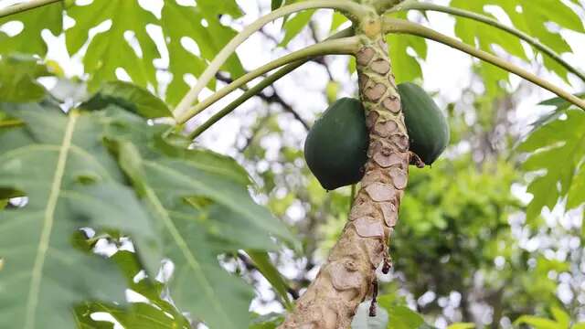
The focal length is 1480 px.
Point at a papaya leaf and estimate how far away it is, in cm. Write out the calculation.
Location: (128, 100)
Opposite edges: (93, 95), (168, 108)
Span in the image = √((168 − 93)² + (108 − 95)²) = 76 px
Real span ≈ 9.6 cm
Depth = focal length × real span ÷ span in the image = 1480 × 9.6 ÷ 76 = 186.9 cm
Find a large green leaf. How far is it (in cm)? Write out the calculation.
Location: (556, 162)
Opposite edges: (534, 217), (567, 111)
Span in the image = √((567 − 534)² + (217 − 111)²) = 111 px
Real span ≈ 23.4 cm
Depth = focal length × real span ÷ span in the image = 1480 × 23.4 ÷ 111 = 312.0 cm
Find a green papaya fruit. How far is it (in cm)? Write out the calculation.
Location: (338, 144)
Opposite edges: (329, 189), (348, 98)
Span in the image = √((348 − 329)² + (189 − 98)²) = 93 px
Real span ≈ 14.8 cm
Depth = focal length × real span ÷ span in the image = 1480 × 14.8 ÷ 93 = 235.5 cm
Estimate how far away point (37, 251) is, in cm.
160.4
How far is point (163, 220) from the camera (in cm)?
169.9
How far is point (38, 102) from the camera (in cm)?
182.5
